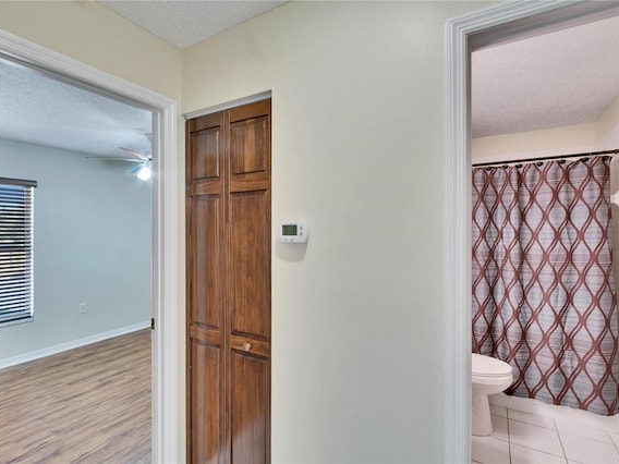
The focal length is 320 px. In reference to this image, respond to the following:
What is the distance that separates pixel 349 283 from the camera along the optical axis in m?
1.23

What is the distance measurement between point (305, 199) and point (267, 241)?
297 mm

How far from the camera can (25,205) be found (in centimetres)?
378

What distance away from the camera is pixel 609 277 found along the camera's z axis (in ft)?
7.28

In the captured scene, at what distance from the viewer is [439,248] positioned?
105cm

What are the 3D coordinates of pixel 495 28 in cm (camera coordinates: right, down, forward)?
(59, -65, 99)

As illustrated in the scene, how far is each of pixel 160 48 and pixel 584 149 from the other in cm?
332

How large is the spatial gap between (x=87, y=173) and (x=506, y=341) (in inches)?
200

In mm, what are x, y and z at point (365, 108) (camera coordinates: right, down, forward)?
(212, -465, 1197)

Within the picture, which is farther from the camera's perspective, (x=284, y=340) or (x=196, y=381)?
(x=196, y=381)

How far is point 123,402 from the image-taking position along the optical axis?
9.20ft

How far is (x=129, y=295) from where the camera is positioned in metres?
4.79

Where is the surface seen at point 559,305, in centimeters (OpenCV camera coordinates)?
(193, 57, 238)

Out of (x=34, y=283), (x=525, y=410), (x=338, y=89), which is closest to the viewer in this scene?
(x=338, y=89)

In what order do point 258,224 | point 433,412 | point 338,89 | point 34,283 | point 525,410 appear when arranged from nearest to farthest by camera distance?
point 433,412
point 338,89
point 258,224
point 525,410
point 34,283

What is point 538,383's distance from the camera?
2453 millimetres

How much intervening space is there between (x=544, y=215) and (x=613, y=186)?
0.52m

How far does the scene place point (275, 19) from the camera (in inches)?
56.1

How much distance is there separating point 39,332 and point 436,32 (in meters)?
4.89

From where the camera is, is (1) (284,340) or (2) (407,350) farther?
(1) (284,340)

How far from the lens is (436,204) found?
105 cm

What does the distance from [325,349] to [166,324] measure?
926 millimetres
